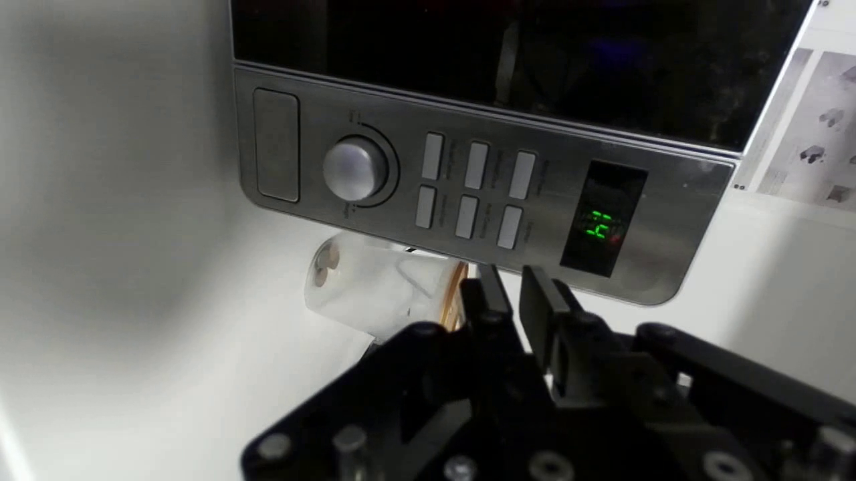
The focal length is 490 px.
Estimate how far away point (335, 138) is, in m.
0.25
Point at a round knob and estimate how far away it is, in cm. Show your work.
Location: (355, 159)
Edges: (332, 191), (378, 146)
Span in pixels = √((378 - 332)² + (191 - 146)²) = 64 px
Real span ≈ 3.3 cm
Distance = focal length · real span / span in pixels = 490 · 3.3 / 64 = 25.3 cm
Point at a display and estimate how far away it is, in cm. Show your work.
Location: (613, 184)
Edges: (586, 271), (620, 165)
Span in pixels = √((620 - 586)² + (271 - 165)²) = 111 px
Real span ≈ 5.2 cm
Distance = focal length · real span / span in pixels = 490 · 5.2 / 111 = 23.0 cm
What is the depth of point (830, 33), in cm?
56.1
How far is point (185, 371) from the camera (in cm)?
29.8
